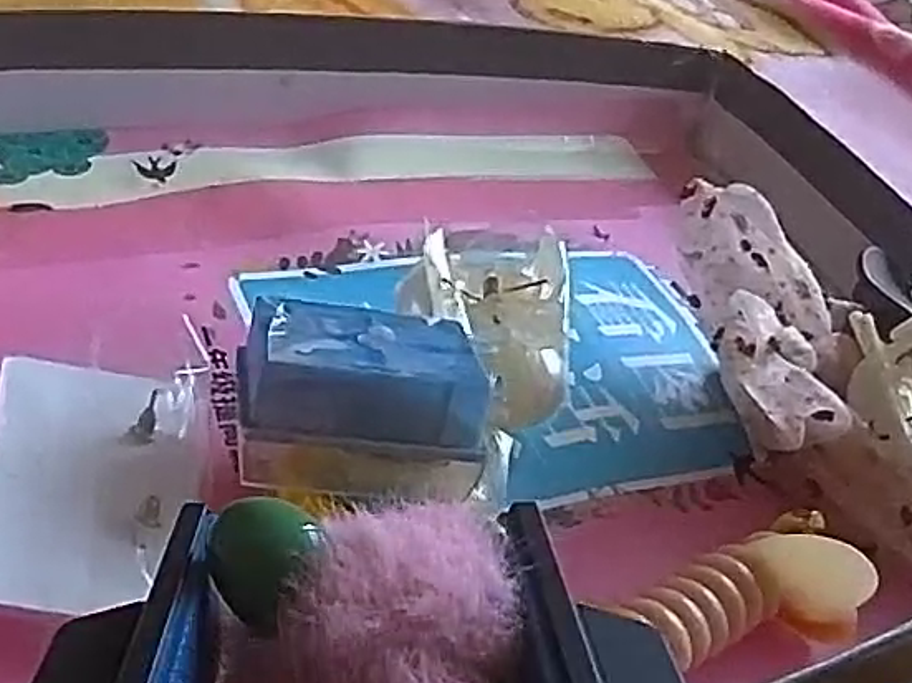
(1) Next: the green bead or the small blue box, which is closer to the camera? Tell me briefly.
Solution: Should be the green bead.
(2) How far is the green bead at x=257, y=549 away from the small blue box at x=321, y=369? Tell me briefly.
Solution: Approximately 6.5 cm.
(3) how long the small blue box in real life
Tell me briefly.
Solution: Roughly 4.3 cm.
